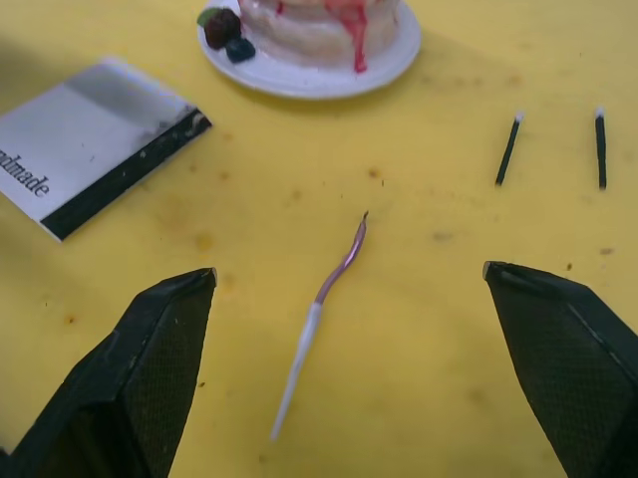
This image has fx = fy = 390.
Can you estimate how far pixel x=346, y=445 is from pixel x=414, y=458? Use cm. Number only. 1.9
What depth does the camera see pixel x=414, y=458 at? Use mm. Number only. 107
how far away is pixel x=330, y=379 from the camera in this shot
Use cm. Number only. 11.9
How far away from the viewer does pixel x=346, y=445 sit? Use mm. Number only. 110
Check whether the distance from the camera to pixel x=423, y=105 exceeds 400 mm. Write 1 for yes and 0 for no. 0
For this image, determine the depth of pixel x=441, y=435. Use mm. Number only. 108
